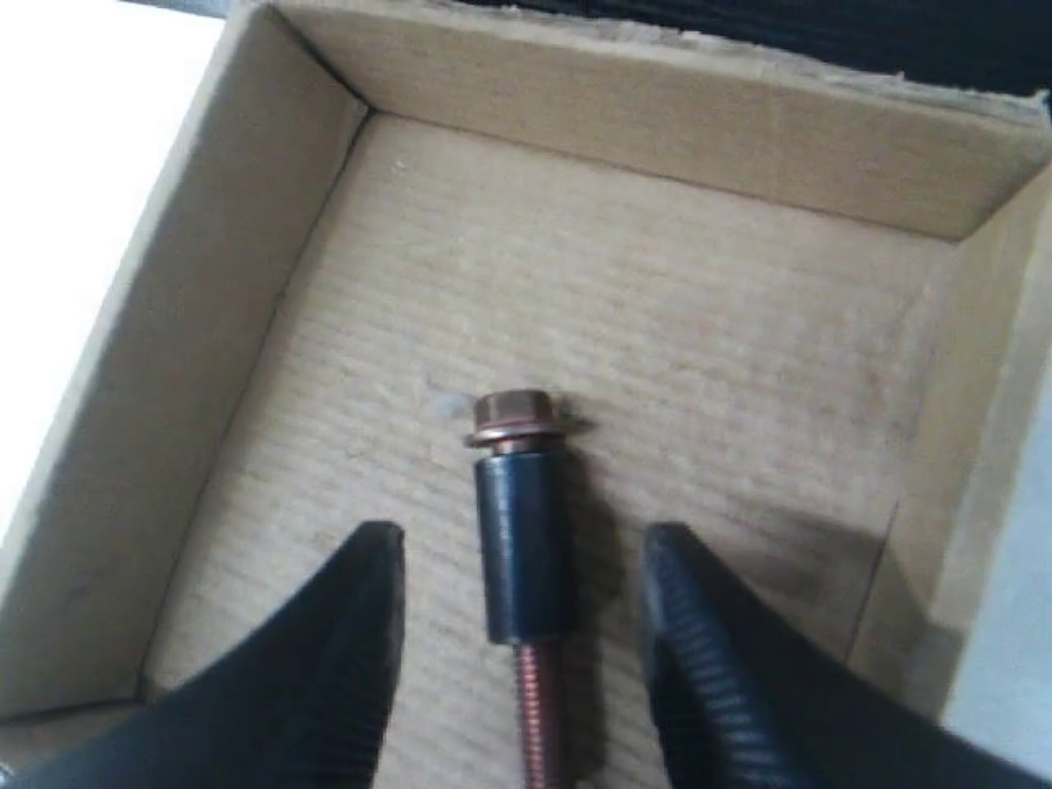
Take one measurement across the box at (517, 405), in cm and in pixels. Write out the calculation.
Real size: about 16.2 cm
Edges: (95, 328), (1008, 496)
Size in pixels = sqrt((1008 - 95)^2 + (496 - 328)^2) = 928 px
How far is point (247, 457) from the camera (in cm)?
18.9
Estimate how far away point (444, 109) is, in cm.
18.3
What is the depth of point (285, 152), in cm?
18.5
